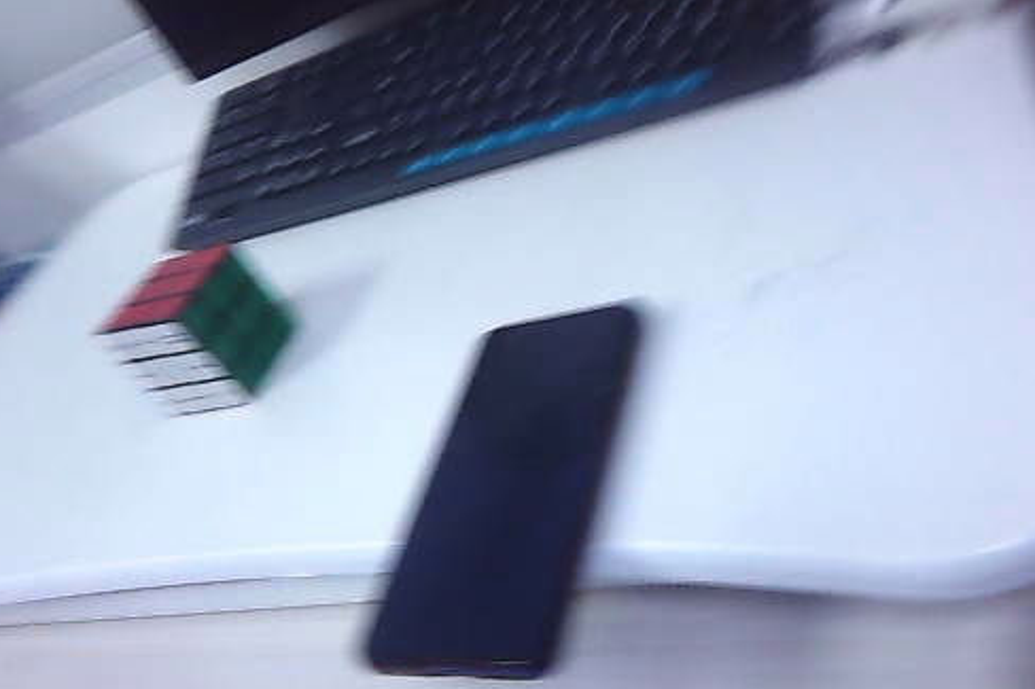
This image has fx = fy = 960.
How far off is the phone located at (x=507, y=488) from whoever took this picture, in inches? roughly 13 inches
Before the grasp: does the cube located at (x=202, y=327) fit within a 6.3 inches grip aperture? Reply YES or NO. YES
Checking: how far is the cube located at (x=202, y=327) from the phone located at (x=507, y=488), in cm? roughly 20 centimetres
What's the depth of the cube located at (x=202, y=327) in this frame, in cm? roughly 45 centimetres
